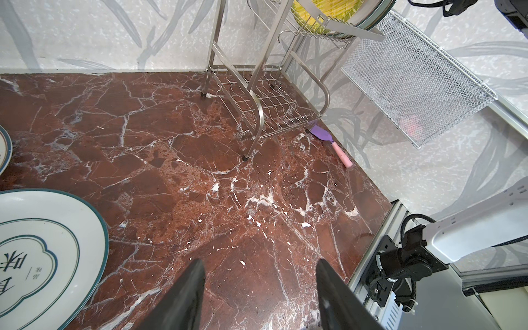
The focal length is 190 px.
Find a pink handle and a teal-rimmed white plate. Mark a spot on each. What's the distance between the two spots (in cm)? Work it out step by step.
Pink handle: pixel (342, 156), depth ≈ 67.3 cm
Teal-rimmed white plate: pixel (43, 242), depth ≈ 26.1 cm
Difference in the image plane ≈ 61.4 cm
Depth difference = 67.3 - 26.1 = 41.2 cm
Distance = √(difference in the image plane² + depth difference²) = √(61.4² + 41.2²) = 73.9 cm
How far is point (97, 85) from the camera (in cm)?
42.5
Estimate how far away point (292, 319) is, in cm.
34.6
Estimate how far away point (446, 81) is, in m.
0.515
